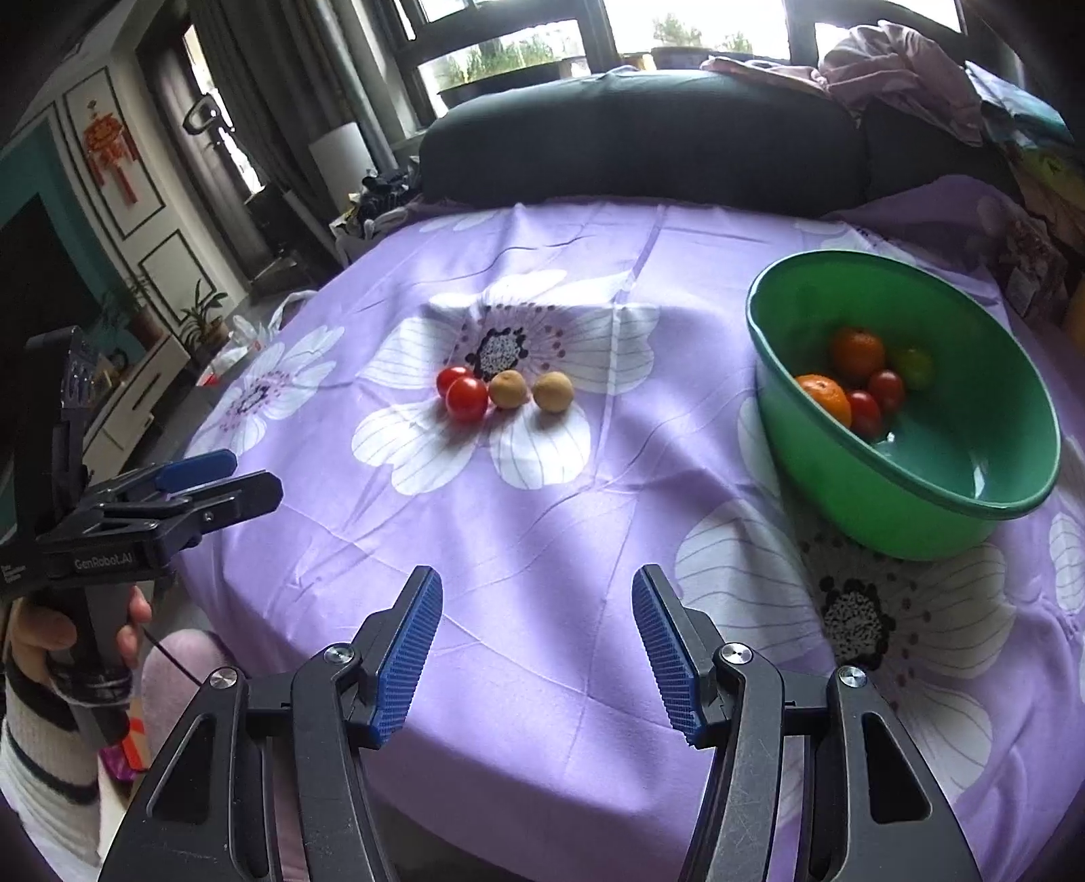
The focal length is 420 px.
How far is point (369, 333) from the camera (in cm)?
39.1
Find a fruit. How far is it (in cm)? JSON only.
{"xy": [819, 387], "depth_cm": 18.0}
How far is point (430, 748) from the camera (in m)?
0.132
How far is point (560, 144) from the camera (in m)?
0.499
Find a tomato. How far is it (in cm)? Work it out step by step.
Location: (465, 399)
Opposite edges: (466, 376), (466, 421)
Apparent span = 421 - 376 = 45 px
Physical span: about 3.0 cm
Depth = focal length * physical span / apparent span = 420 * 3.0 / 45 = 28.0 cm
